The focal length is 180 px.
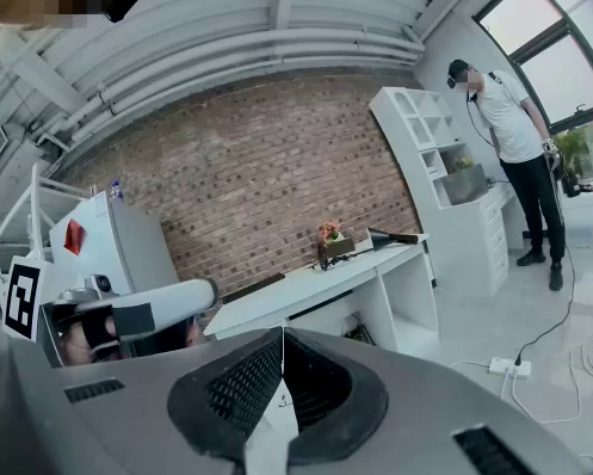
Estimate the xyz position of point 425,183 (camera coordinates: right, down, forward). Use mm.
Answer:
(1076, -456, 1314)

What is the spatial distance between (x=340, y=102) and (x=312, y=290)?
173.0 centimetres

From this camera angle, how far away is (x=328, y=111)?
4.796ft

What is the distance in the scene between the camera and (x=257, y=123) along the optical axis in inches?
52.50

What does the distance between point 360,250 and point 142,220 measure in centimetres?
138.7

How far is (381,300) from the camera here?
0.891 meters

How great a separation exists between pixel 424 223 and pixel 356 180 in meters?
0.740

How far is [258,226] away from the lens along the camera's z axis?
51.18 inches

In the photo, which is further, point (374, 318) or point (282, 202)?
point (282, 202)

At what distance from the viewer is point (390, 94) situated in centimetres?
124.2

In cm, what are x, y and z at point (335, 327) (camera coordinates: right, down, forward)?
(30.3, 68.0, 126.6)

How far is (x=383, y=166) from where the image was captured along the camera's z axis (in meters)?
1.534

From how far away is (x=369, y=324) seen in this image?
44.26 inches

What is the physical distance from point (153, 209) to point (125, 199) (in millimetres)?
298

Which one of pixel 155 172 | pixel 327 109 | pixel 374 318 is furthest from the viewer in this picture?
pixel 327 109

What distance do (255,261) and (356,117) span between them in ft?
5.238

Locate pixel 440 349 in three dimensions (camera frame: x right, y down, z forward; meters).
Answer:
(0.898, 0.674, 0.837)

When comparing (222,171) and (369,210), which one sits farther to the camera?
(369,210)

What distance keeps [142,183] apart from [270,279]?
50.43 inches

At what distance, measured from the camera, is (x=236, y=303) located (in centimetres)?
100.7

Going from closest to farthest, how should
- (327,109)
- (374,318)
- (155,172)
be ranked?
1. (374,318)
2. (155,172)
3. (327,109)

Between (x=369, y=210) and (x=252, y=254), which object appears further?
(x=369, y=210)

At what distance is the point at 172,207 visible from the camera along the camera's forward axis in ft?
3.886
